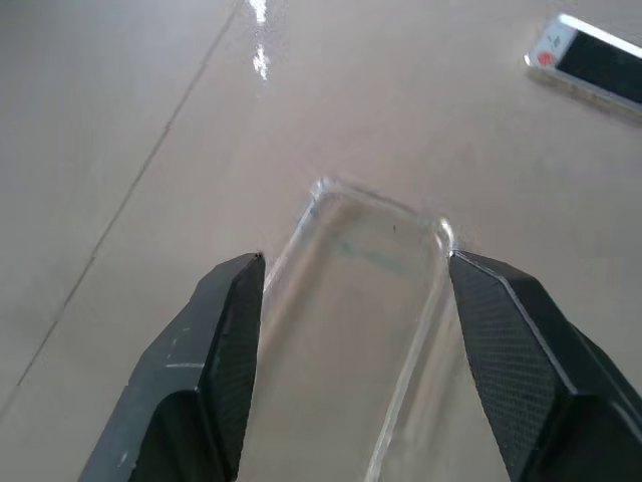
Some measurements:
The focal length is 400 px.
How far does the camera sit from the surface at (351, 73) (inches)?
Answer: 7.9 in.
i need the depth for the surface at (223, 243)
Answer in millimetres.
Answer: 150 mm.
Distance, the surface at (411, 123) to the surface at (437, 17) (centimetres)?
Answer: 8.6 cm.
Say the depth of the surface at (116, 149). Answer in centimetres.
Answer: 16.8 cm.
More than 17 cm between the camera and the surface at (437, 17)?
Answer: Yes.
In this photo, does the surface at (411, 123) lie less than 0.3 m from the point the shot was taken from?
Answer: Yes.
